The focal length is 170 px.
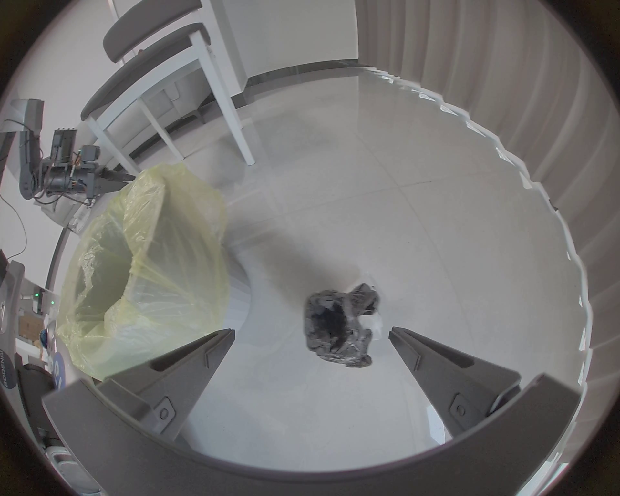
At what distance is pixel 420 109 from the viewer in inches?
22.79

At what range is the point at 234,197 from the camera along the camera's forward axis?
0.450m

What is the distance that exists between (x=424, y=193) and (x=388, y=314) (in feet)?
1.016

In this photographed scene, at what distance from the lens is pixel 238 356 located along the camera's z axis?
269 mm

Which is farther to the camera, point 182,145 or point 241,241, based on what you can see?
point 182,145

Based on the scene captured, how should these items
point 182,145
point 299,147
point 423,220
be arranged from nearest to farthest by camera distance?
point 423,220
point 299,147
point 182,145

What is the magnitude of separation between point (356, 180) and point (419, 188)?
16.6cm

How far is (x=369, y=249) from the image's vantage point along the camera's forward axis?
321 millimetres

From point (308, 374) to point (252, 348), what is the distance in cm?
11.1

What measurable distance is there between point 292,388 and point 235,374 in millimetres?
113

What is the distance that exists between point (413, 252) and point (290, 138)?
1.816 ft

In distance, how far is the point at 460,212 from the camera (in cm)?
32.2

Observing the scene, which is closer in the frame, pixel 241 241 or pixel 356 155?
pixel 241 241

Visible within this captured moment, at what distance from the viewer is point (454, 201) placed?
0.337m

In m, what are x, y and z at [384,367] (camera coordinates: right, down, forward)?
(0.125, 0.196, 0.227)

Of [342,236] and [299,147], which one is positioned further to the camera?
[299,147]

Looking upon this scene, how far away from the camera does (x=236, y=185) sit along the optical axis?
0.473 meters

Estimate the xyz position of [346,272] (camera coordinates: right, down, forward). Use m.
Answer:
(0.069, 0.043, 0.310)

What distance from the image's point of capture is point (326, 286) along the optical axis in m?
0.303

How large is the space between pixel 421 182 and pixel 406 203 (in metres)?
0.100

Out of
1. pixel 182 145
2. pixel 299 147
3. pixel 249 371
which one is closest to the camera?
pixel 249 371

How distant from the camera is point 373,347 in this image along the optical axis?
0.247m

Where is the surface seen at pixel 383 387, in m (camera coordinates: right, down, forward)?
(0.122, 0.228, 0.213)
